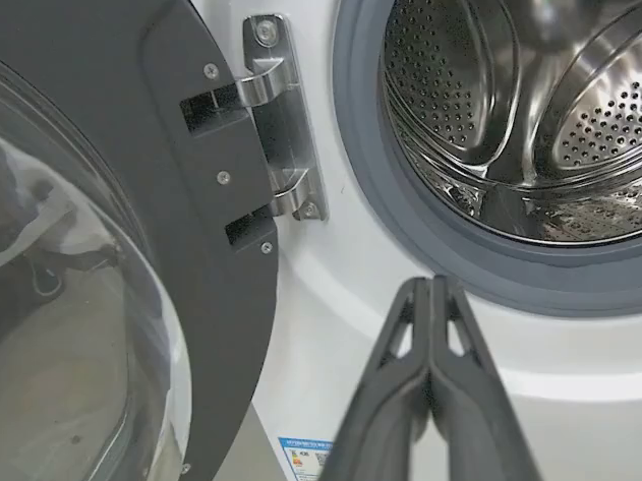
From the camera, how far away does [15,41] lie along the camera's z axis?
0.847ft

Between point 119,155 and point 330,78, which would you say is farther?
point 330,78

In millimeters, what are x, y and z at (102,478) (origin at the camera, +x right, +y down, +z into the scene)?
(-133, 147, 329)

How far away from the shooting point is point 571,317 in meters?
0.38

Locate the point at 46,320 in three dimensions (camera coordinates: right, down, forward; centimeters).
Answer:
(-14.1, 4.4, 29.7)

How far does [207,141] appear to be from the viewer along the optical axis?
321 mm

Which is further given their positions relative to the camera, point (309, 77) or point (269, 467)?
point (269, 467)

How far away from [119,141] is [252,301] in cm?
13.4

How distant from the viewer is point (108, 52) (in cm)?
27.9

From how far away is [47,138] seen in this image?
0.28 metres

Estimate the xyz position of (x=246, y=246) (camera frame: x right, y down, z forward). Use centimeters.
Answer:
(-4.8, 0.5, 35.8)

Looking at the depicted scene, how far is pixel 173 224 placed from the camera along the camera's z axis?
32.3 centimetres

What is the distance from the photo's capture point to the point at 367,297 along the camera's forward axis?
43.7cm

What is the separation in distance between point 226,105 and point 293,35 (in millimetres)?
66

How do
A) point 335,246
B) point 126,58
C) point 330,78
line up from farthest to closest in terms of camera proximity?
point 335,246 > point 330,78 > point 126,58

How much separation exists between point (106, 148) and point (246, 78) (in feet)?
0.30

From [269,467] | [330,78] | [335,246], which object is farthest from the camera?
[269,467]

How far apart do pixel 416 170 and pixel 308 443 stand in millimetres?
317

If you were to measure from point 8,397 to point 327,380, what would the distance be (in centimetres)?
24.5

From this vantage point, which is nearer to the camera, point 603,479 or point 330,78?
point 330,78

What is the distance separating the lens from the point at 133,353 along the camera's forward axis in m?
0.30

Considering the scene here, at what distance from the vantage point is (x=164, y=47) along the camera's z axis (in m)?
0.29

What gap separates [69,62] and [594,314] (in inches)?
14.73
